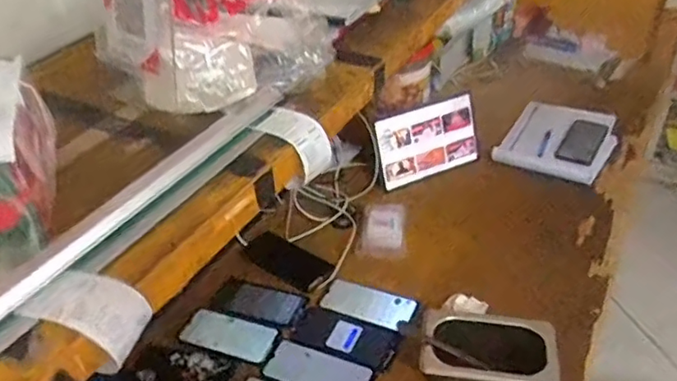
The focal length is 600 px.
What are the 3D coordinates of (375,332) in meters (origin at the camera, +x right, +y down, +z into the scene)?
(0.058, 0.227, 0.962)

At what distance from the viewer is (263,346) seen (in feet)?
3.116

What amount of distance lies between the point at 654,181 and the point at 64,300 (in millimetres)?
2450

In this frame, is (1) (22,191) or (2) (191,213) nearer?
(1) (22,191)

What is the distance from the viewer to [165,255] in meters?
0.575

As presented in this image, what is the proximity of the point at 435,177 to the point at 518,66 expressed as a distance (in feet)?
1.792

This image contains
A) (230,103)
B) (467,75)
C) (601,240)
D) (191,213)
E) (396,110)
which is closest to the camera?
(191,213)

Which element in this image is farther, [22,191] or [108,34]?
[108,34]

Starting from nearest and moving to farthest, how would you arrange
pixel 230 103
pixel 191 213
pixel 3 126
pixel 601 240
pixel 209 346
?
pixel 3 126, pixel 191 213, pixel 230 103, pixel 209 346, pixel 601 240

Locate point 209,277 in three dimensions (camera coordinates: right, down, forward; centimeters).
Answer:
(-23.1, 15.5, 107.3)

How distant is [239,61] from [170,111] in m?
0.106

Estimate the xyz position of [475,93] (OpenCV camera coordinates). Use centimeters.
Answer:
(38.8, -27.6, 170.6)

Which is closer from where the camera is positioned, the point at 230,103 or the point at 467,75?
the point at 230,103

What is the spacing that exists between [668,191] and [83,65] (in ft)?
7.722

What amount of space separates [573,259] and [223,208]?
0.728 meters

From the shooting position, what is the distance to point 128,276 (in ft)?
1.792

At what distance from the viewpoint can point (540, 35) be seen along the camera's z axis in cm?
163.0

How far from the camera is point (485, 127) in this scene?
1.722 meters

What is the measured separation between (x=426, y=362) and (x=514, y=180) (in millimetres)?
677

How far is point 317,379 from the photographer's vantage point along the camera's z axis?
2.958 ft

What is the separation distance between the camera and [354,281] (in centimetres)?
106.6

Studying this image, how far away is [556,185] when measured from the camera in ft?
4.320

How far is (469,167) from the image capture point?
1.367 meters
